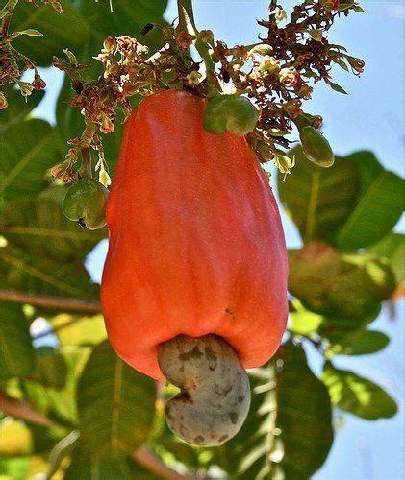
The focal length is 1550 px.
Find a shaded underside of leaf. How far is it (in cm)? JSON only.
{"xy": [114, 403], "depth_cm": 71.7}
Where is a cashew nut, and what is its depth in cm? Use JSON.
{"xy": [204, 389], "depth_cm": 42.0}
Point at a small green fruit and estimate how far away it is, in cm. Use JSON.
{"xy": [230, 115], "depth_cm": 42.8}
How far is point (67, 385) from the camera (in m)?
0.801
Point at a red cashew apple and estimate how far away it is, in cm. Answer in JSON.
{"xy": [193, 263], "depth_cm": 42.1}
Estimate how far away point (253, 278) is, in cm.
42.7
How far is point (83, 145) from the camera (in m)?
0.454
